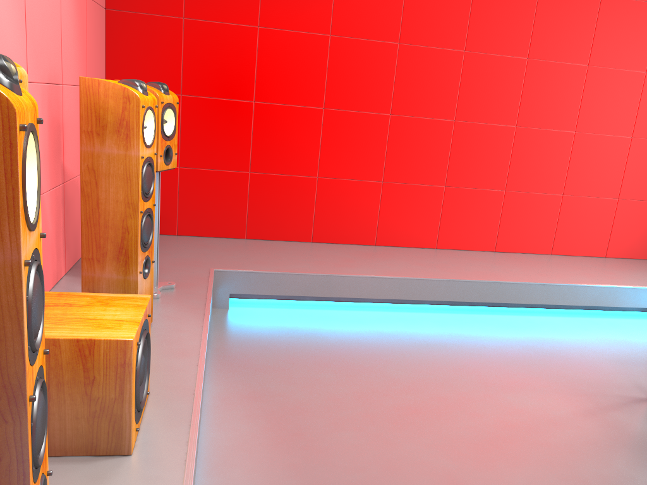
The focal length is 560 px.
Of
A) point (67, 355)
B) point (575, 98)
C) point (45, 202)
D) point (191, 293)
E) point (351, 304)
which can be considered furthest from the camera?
point (575, 98)

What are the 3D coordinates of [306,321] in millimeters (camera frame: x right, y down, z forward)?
(-105, 478, 3375)

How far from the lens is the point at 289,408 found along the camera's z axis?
2405 millimetres

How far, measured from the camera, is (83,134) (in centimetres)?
212

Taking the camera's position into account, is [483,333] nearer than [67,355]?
No

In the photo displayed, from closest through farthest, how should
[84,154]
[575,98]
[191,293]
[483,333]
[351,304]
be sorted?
1. [84,154]
2. [191,293]
3. [483,333]
4. [351,304]
5. [575,98]

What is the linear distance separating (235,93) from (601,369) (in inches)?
114

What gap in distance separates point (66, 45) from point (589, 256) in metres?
4.13

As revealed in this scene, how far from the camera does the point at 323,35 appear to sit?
154 inches

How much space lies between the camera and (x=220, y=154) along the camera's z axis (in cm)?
400

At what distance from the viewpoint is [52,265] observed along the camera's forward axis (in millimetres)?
2815

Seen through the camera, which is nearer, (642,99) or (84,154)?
(84,154)

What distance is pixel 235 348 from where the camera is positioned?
2929 millimetres

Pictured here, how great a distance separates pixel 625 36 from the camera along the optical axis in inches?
167

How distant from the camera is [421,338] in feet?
10.8

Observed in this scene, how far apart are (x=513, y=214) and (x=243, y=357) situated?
2654 millimetres

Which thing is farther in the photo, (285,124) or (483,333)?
(285,124)

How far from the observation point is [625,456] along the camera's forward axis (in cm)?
228

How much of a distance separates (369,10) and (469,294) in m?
2.08

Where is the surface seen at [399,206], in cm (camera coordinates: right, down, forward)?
(59, -28, 431)

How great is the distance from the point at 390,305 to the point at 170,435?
229 cm

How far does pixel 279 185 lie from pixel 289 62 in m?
0.87

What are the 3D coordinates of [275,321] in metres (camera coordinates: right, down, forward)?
(-0.29, 0.47, 3.33)
